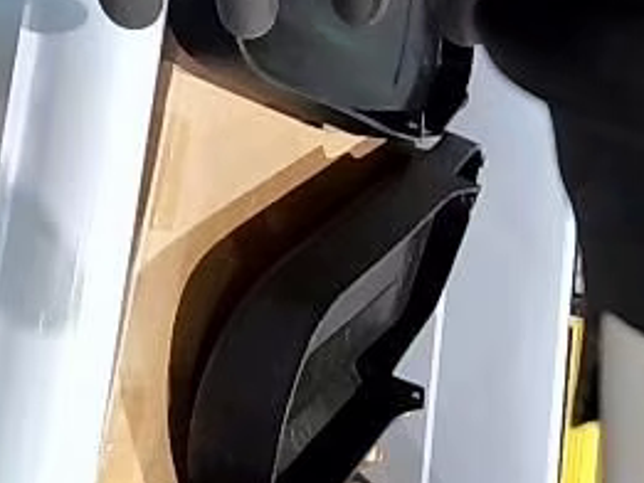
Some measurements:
> How far away from the viewer does the spot at x=553, y=321 sit? In centimeters, please. Reply in plain English.
Roughly 51.7 centimetres from the viewpoint.
> how far past the spot at x=50, y=267 is the spot at x=482, y=373, depth-wise
In centimeters, please. Reply in plain English.
37.0 centimetres farther.
> Find the distance between the spot at x=70, y=316 and the camera. In centimeters, please. Reply in plain English.
The depth is 16.9 centimetres.
> What is the range offset of the spot at x=546, y=454 behind the spot at x=82, y=343? In centimeters, please. Reply in plain English.
Depth difference is 34.8 centimetres.
> Camera-to-spot at x=57, y=178 range? In centimeters, please. Reply in plain English.
Approximately 16.8 centimetres.
> distance from the spot at x=546, y=454 to the spot at x=482, y=373? In centimeters, please. Reply in plain English.
Roughly 6.3 centimetres.
> Compute the norm of the vector from the spot at x=553, y=321 to the spot at x=82, y=343. In centimeters, please. Reply in plain English.
I'd say 40.2 centimetres.
